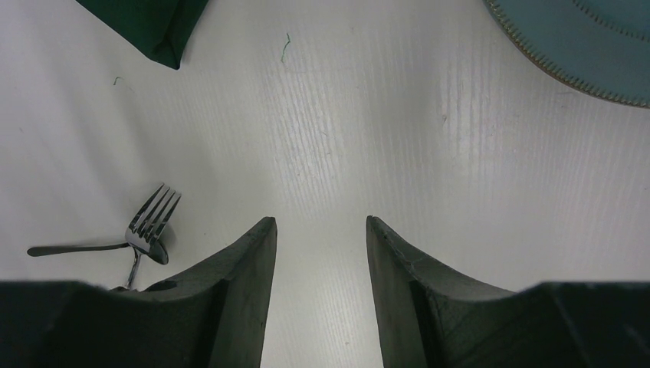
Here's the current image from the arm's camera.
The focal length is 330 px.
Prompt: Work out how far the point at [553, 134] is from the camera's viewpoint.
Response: 187 mm

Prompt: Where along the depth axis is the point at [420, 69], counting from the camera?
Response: 189 mm

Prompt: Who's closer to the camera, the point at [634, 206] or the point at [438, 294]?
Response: the point at [438, 294]

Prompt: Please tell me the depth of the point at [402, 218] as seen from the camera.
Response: 234 mm

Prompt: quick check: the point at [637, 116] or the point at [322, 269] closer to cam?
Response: the point at [637, 116]

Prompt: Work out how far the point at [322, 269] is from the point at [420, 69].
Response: 168 mm

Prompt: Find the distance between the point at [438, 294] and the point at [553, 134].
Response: 172 mm

